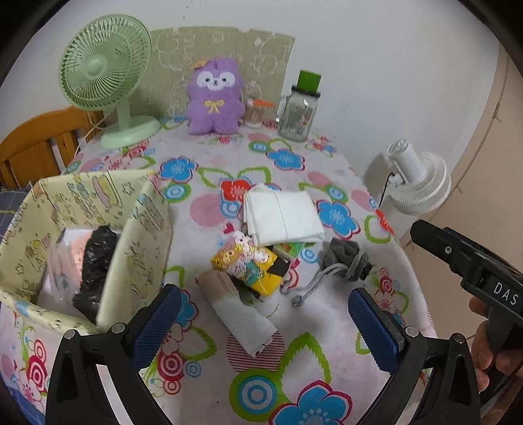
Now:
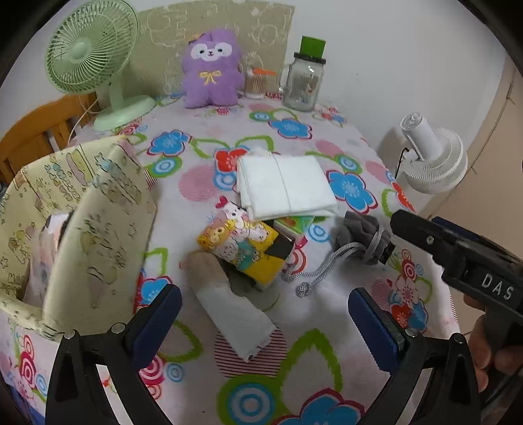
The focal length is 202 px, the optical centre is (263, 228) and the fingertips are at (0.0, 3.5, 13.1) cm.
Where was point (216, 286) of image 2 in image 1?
[228, 298]
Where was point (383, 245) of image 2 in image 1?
[363, 265]
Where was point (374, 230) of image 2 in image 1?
[355, 253]
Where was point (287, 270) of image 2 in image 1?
[284, 286]
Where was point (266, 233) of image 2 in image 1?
[268, 256]
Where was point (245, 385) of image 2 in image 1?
[252, 377]
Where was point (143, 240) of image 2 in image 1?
[163, 259]
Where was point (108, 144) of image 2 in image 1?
[136, 175]
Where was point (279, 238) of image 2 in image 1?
[278, 259]
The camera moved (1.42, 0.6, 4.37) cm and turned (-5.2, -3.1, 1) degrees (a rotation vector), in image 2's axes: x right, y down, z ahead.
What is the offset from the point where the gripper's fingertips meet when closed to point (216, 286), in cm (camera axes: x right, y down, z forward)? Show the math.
In image 1: (228, 298)
Lens distortion: small
With the camera's turn undone = (228, 298) rotated by (5.2, 3.1, -1) degrees = (241, 278)
Shift in x = 241 − 216 = 25 px
Pixels from centre = 241 − 263 = -22 px
Depth = (focal length × move right − pixels from centre × move ahead) / shift = (202 × 1.42 − (-22) × 4.37) / 25 = (286.84 − (-96.14)) / 25 = 382.98 / 25 = 15.3 cm
Right of the camera ≈ -3.8 cm
Down from the camera ≈ 4.7 cm
From the fingertips = (right, down, depth) − fingertips = (-3.8, 4.7, 15.3) − (0.0, 3.5, 13.1) = (-3.8, 1.2, 2.2) cm
Between the fingers? no
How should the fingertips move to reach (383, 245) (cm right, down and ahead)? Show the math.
In image 1: (363, 265)
Lens distortion: too large to triangulate
Depth by eye ≈ 16.7 cm
Right of the camera ≈ 11.5 cm
Down from the camera ≈ 1.6 cm
From the fingertips = (right, down, depth) − fingertips = (11.5, 1.6, 16.7) − (0.0, 3.5, 13.1) = (11.5, -1.9, 3.6) cm
Between the fingers? no
